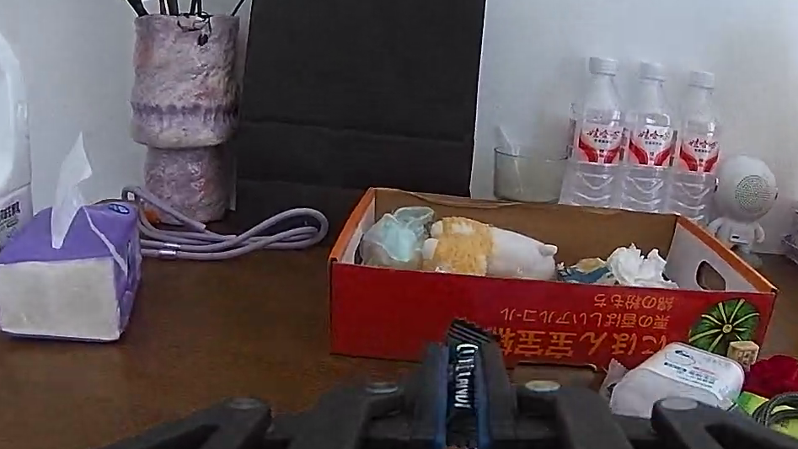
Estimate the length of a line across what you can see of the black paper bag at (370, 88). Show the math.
Physical size ≈ 24.9 cm
Endpoints: (242, 77), (476, 97)
Size in pixels = √((476 - 242)² + (97 - 77)²) = 235 px
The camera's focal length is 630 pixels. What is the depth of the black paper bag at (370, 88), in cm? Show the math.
Depth = focal length · physical size / size in pixels = 630 · 24.9 / 235 = 66.8 cm
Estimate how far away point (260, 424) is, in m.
0.09
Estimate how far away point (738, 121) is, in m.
0.76
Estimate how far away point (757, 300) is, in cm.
42.6
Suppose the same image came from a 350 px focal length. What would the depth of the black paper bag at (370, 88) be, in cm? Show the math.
Depth = focal length · physical size / size in pixels = 350 · 24.9 / 235 = 37.1 cm
